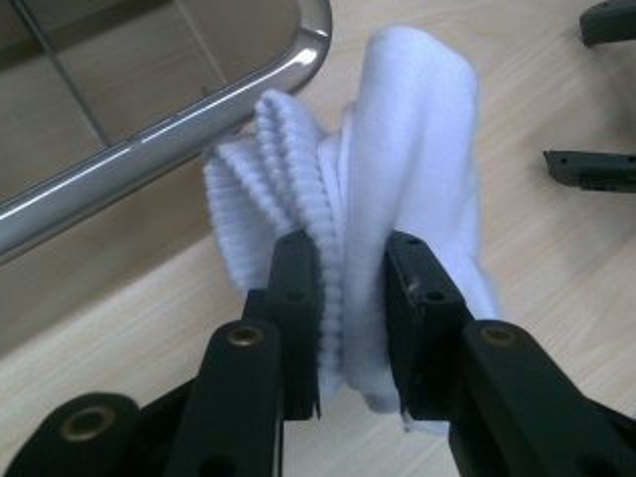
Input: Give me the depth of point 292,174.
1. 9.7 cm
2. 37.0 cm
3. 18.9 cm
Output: 1.
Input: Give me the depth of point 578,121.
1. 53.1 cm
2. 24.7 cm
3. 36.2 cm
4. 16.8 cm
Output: 2.
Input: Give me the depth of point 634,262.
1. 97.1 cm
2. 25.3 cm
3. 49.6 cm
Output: 2.
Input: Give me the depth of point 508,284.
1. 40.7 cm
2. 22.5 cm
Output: 2.
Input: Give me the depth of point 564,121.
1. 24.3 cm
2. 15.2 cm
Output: 1.
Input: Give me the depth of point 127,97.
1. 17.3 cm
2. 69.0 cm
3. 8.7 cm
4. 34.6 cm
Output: 1.
